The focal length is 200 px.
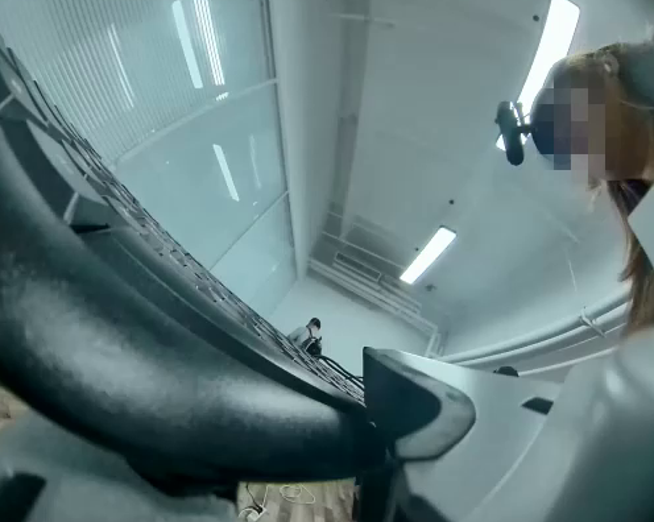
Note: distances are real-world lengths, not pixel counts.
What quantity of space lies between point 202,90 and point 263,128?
353mm

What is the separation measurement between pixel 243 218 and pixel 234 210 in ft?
0.356

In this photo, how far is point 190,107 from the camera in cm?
44.3

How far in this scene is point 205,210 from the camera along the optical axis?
798 mm

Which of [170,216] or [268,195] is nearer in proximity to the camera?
[170,216]

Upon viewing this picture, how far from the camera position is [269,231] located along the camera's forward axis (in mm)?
1387

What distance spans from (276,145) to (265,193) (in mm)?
284

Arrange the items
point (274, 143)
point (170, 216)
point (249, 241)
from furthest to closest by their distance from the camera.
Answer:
1. point (249, 241)
2. point (274, 143)
3. point (170, 216)

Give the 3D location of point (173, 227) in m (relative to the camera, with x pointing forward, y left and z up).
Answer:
(0.703, 0.662, 0.146)

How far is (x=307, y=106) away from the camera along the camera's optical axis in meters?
0.886

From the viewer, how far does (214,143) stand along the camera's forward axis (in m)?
0.618

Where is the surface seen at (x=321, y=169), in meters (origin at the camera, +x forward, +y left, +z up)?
(1.435, 0.032, 0.697)

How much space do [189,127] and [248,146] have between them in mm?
313

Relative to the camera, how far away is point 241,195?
938 millimetres

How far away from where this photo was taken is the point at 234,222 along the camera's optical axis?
1013 mm

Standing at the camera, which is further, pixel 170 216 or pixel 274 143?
pixel 274 143

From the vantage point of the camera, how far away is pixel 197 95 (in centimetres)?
43.1

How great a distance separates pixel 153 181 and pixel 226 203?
392 mm

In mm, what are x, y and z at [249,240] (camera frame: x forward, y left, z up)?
(1251, 510, 136)

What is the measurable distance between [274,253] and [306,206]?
49.2 cm

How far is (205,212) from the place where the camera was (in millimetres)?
806

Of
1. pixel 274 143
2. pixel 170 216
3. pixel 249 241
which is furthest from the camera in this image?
pixel 249 241

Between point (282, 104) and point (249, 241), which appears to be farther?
point (249, 241)
